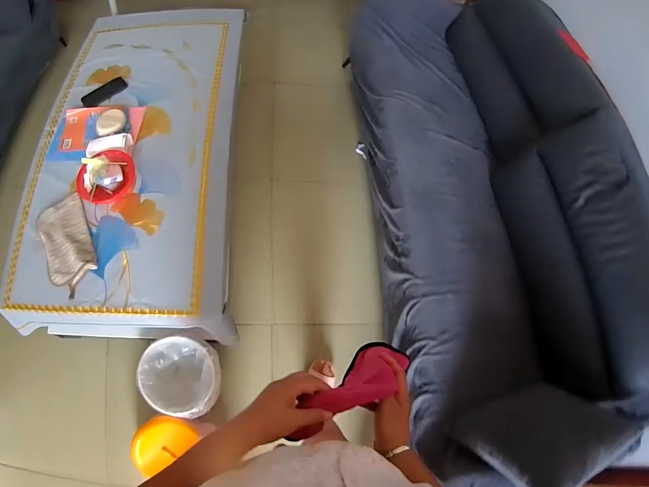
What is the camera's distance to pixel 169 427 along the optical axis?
3.155 ft

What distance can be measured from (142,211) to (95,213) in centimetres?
14.4

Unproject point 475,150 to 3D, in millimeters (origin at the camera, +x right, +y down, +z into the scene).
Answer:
(572, -360, 1368)

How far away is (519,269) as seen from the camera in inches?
43.94

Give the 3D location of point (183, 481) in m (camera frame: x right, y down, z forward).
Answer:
(-0.150, 0.253, 0.338)

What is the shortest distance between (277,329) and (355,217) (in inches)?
22.75

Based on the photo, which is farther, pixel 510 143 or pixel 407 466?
pixel 510 143

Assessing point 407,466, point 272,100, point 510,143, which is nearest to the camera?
point 407,466

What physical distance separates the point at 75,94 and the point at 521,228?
62.94 inches

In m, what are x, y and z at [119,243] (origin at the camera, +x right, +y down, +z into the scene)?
(-0.537, -0.009, 0.922)

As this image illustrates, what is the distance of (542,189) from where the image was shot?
3.640ft

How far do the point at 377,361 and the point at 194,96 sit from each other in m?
1.031

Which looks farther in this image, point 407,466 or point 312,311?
point 312,311

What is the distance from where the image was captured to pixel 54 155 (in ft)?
3.225

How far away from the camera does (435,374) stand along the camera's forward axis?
1002 millimetres

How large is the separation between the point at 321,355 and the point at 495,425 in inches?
25.99

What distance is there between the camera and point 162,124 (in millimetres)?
1102

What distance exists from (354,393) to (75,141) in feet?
3.667

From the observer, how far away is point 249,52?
1.900 m

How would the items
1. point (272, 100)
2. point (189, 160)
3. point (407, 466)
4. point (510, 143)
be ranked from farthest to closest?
point (272, 100), point (510, 143), point (189, 160), point (407, 466)

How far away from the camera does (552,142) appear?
112.0 cm

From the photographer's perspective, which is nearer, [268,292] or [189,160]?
[189,160]

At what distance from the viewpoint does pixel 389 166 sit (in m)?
1.360
